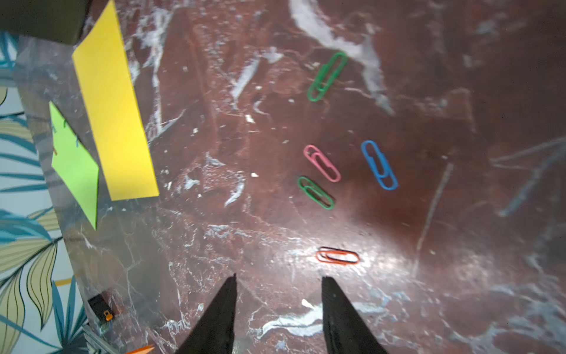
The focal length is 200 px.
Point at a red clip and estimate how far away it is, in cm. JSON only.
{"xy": [337, 255], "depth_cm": 13.3}
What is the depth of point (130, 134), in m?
0.25
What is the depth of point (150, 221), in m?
0.27
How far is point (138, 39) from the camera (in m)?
0.21
